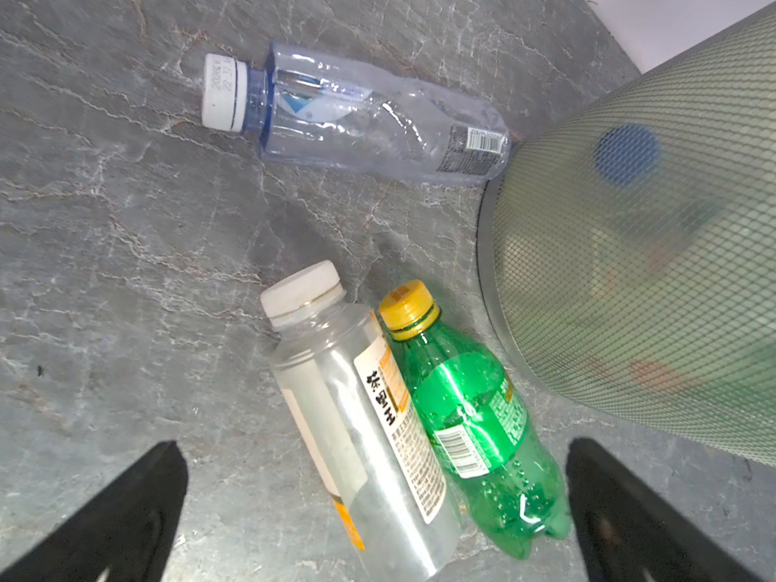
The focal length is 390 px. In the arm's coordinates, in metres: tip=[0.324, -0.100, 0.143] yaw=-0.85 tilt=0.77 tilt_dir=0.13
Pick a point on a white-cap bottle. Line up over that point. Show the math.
White-cap bottle: pixel (335, 369)
Spot straight below the gripper: (247, 383)
Offset right in the image ~ 0.025 m
Offset up in the image ~ 0.012 m
Image right, in the arm's axes = (cos(yaw), sin(yaw)) = (cos(-0.85), sin(-0.85)) = (0.660, -0.751)
Image up, in the arm's axes = (-sin(yaw), cos(yaw)) = (0.751, 0.660)
Move = offset right * image right + offset up * image up = 0.025 * (0.660, -0.751) + 0.012 * (0.751, 0.660) = (0.026, -0.011) m
Target = tip + move = (0.324, -0.100) + (0.026, -0.011) = (0.350, -0.111) m
Distance to move = sqrt(0.026**2 + (-0.011)**2) = 0.028 m
Lined up before moving (within 0.02 m)? 0.028 >= 0.02, so no
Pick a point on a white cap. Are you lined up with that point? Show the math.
White cap: pixel (225, 71)
Spot straight below the gripper: (247, 383)
Offset right in the image ~ -0.025 m
Offset up in the image ~ 0.138 m
Image right, in the arm's axes = (cos(yaw), sin(yaw)) = (cos(-0.85), sin(-0.85)) = (0.660, -0.751)
Image up, in the arm's axes = (-sin(yaw), cos(yaw)) = (0.751, 0.660)
Move = offset right * image right + offset up * image up = -0.025 * (0.660, -0.751) + 0.138 * (0.751, 0.660) = (0.087, 0.110) m
Target = tip + move = (0.324, -0.100) + (0.087, 0.110) = (0.411, 0.010) m
Distance to move = sqrt(0.087**2 + 0.110**2) = 0.140 m
Lined up (within 0.02 m)? 0.140 >= 0.02, so no
